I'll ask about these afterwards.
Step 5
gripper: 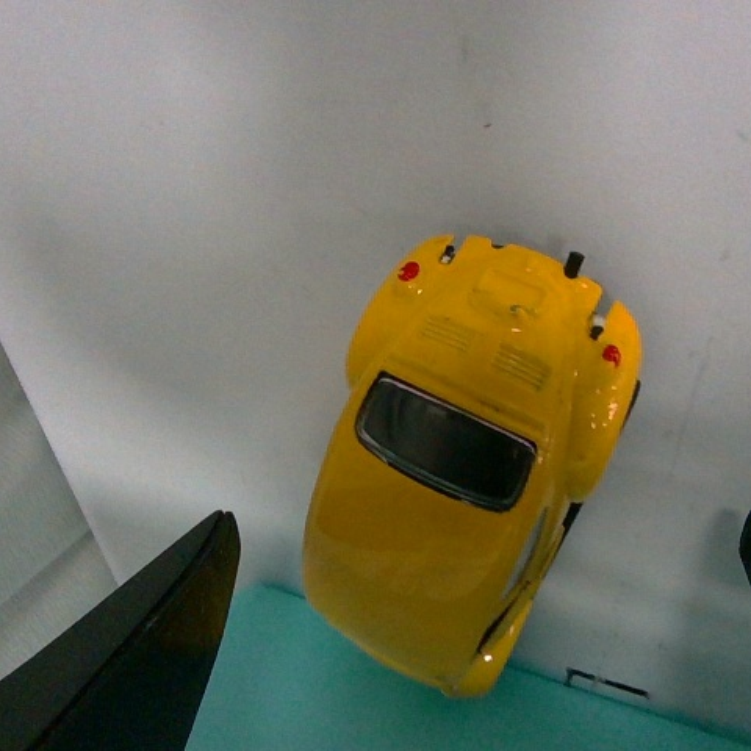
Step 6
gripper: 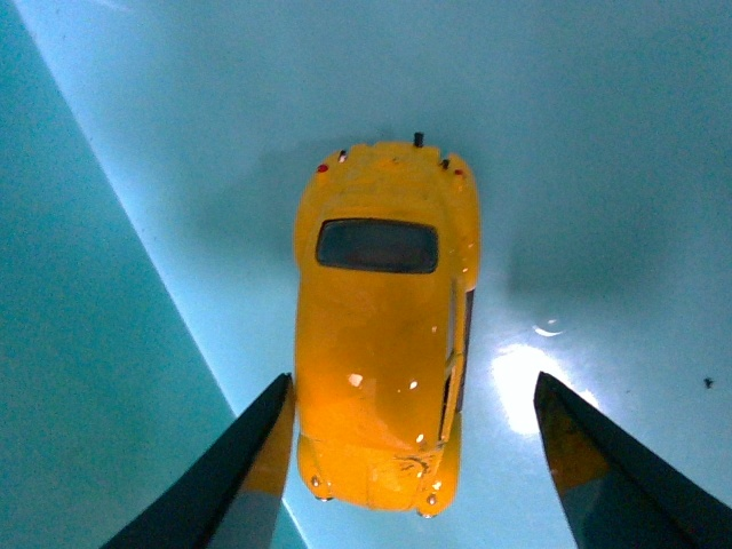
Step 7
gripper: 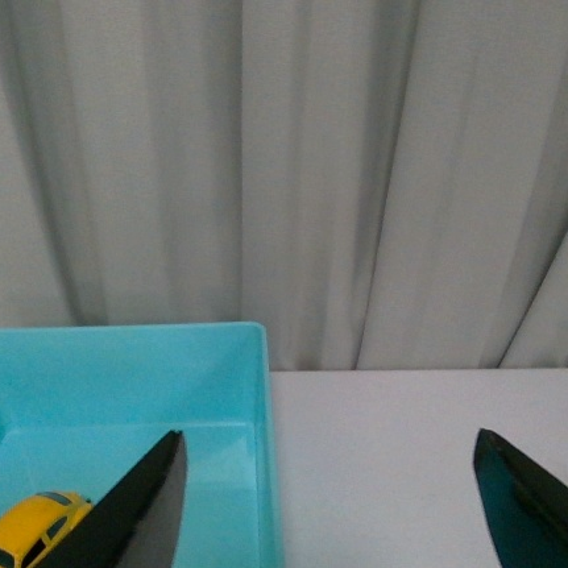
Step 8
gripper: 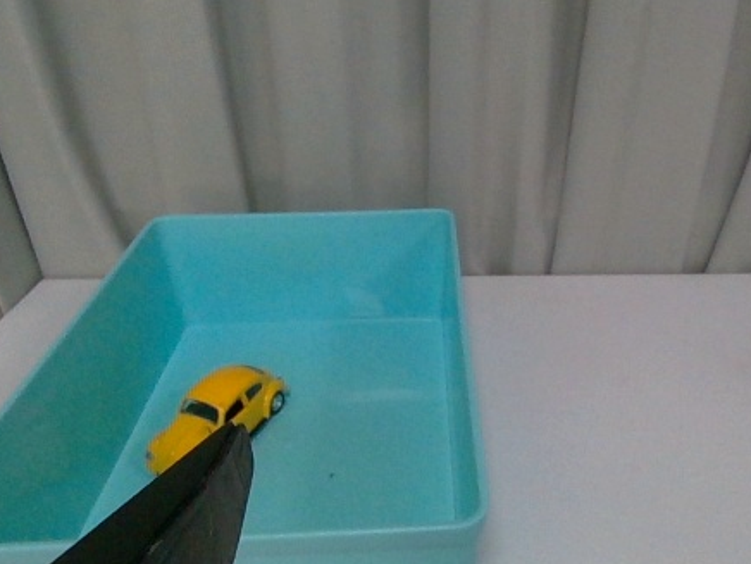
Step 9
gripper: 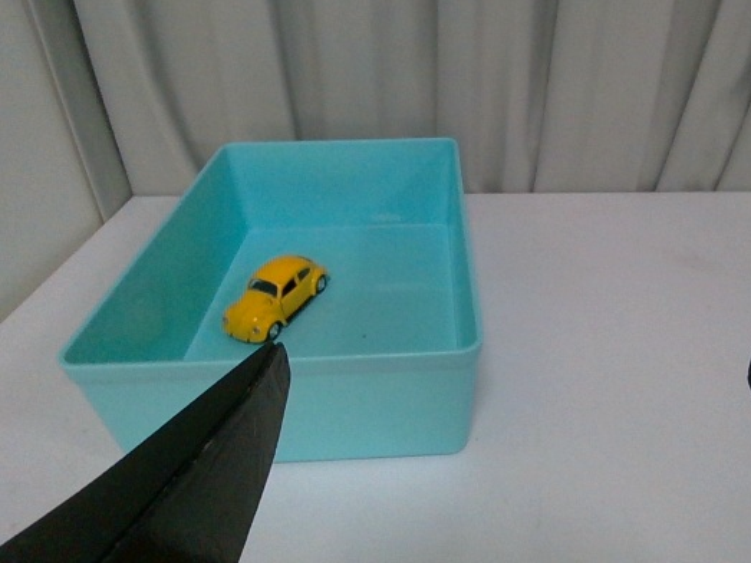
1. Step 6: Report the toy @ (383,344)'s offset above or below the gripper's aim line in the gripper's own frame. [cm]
Up: 1.3 cm.
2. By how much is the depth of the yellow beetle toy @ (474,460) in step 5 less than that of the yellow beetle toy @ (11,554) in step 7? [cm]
23.3 cm.
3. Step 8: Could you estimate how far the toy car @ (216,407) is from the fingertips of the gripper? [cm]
Roughly 37.2 cm.
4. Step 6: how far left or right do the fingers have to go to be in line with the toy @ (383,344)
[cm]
Left: 0.5 cm.
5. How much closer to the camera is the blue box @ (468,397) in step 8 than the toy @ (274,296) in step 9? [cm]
10.4 cm.
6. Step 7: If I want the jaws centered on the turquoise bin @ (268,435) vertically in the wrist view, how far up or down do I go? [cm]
Down: 14.7 cm.
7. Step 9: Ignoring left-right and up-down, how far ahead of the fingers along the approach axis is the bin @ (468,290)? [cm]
Roughly 22.6 cm.
